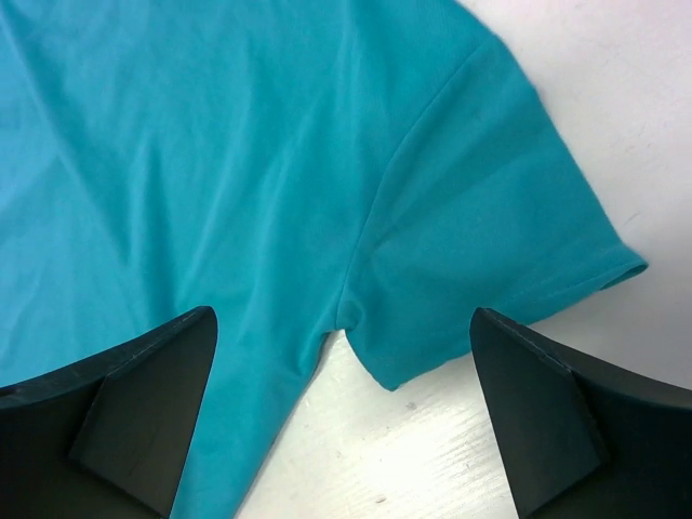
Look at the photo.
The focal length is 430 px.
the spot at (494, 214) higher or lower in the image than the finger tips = higher
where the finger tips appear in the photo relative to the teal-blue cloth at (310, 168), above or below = below
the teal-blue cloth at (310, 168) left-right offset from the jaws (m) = left 0.017
